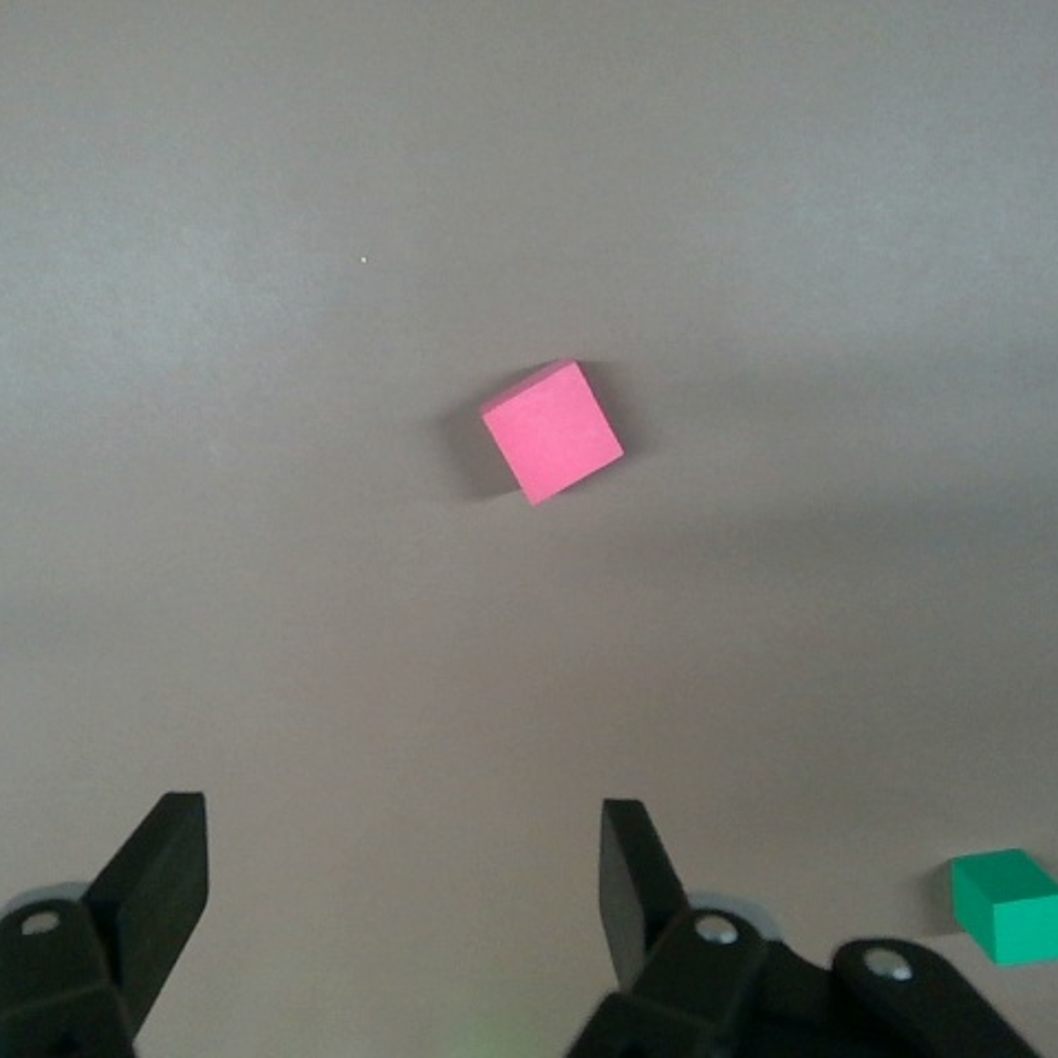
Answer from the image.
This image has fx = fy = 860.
How far is the green cube at pixel x=1008, y=907 from where the picture was taken? [cm] Reply in plain English. Its depth is about 55.4 centimetres.
i need the depth for the red cube at pixel x=552, y=435
[cm] Reply in plain English. 47.2 centimetres from the camera.
Please check if the red cube at pixel x=552, y=435's width goes beyond 3 centimetres. yes
Estimate, in the real 3D scene, the distance from the red cube at pixel x=552, y=435 to the green cube at pixel x=1008, y=907. [cm] Reply in plain English. Roughly 43.7 centimetres.
